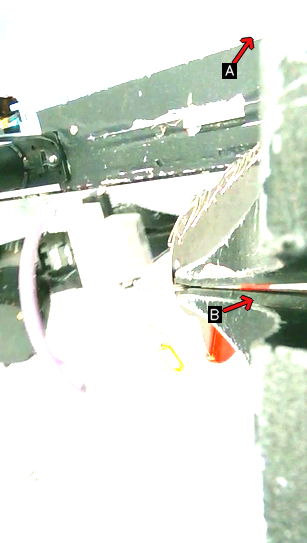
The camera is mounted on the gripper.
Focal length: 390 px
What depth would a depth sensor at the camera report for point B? 0.08 meters.
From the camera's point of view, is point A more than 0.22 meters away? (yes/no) Yes.
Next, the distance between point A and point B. 0.38 meters.
